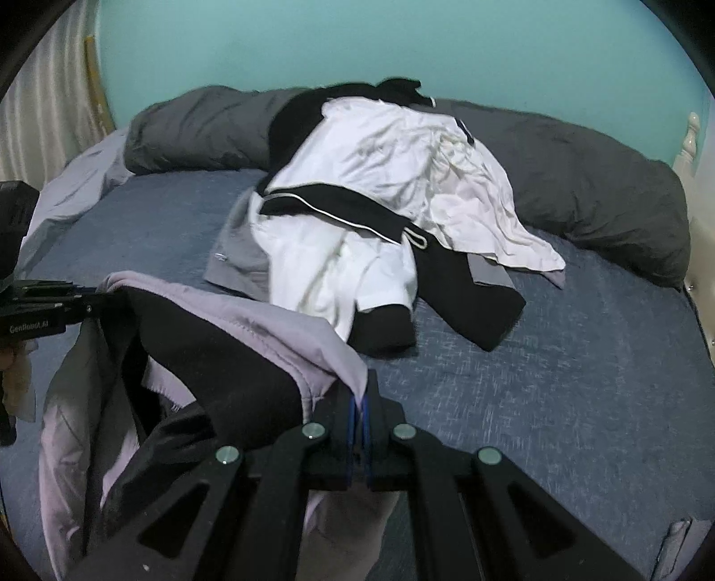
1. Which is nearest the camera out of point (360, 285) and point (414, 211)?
point (360, 285)
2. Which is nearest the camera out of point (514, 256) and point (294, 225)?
point (294, 225)
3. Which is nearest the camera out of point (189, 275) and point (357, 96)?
point (189, 275)
